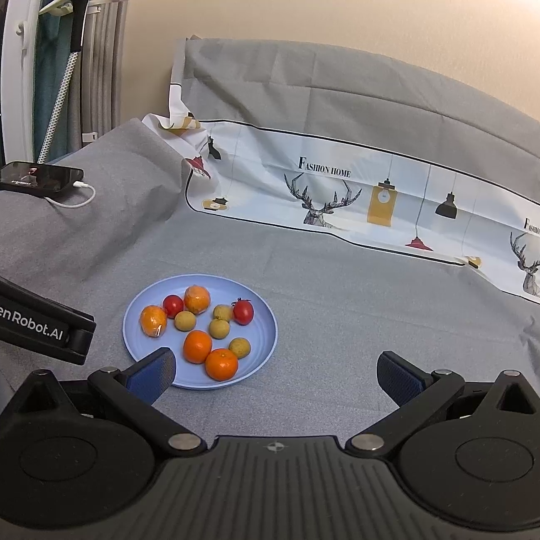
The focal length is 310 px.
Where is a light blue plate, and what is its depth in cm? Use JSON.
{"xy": [263, 345], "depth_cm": 38.4}
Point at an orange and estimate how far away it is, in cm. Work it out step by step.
Position in the image: (153, 320)
Opposite edges: (150, 337), (155, 305)
Size in the image = sqrt((155 - 150)^2 + (337 - 305)^2) = 32 px
True size ≈ 4.0 cm
Depth = focal length * true size / size in the image = 310 * 4.0 / 32 = 38.8 cm
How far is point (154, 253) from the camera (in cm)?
51.5
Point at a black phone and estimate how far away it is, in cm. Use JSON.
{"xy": [37, 177], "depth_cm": 32.8}
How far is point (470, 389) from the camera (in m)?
0.079
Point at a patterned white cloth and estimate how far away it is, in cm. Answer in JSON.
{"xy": [384, 200], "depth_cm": 70.3}
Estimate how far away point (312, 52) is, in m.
0.598
